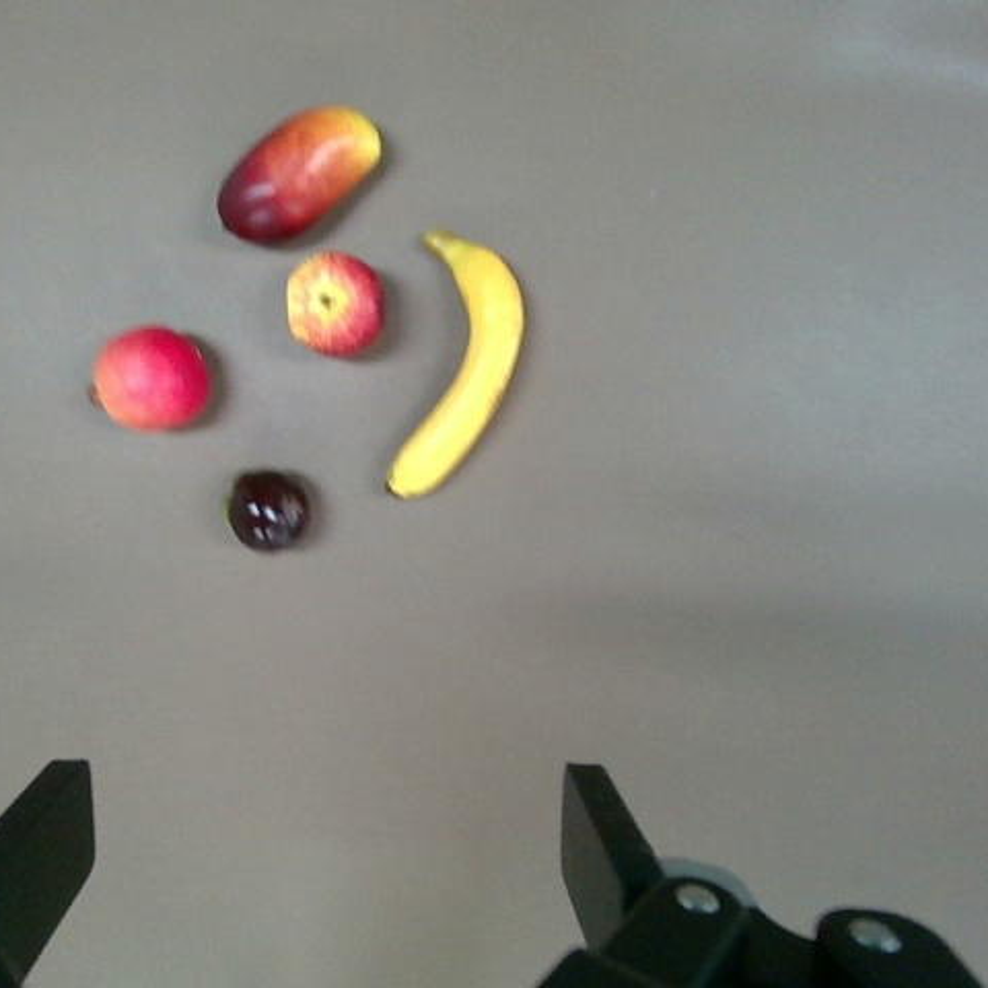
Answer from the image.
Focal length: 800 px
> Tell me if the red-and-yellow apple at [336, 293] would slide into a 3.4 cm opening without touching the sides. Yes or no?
No
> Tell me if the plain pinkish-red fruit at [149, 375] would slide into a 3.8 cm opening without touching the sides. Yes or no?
No
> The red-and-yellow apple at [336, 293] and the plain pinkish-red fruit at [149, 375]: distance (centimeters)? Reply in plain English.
As the crow flies, the red-and-yellow apple at [336, 293] to the plain pinkish-red fruit at [149, 375] is 14.0 cm.
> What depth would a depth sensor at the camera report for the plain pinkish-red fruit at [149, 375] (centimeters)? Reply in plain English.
In camera coordinates, the plain pinkish-red fruit at [149, 375] has a depth of 54.5 cm.
